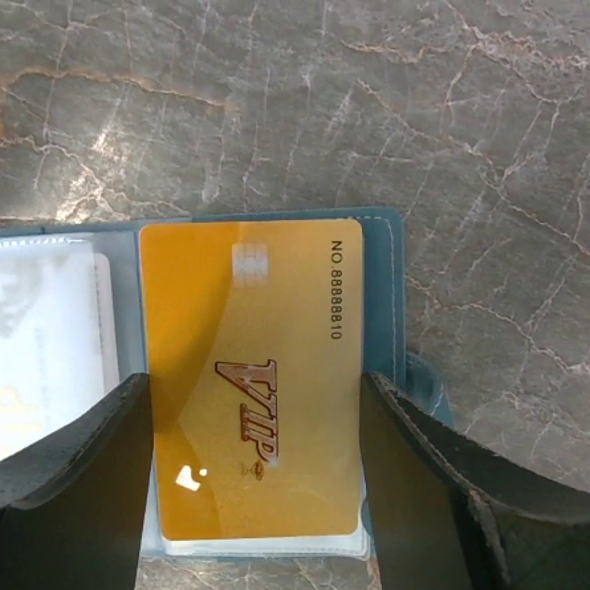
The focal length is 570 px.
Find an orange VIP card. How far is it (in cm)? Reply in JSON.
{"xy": [252, 284], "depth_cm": 13.9}
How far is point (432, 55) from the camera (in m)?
0.158
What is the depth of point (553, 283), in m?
0.168
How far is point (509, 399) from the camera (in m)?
0.174
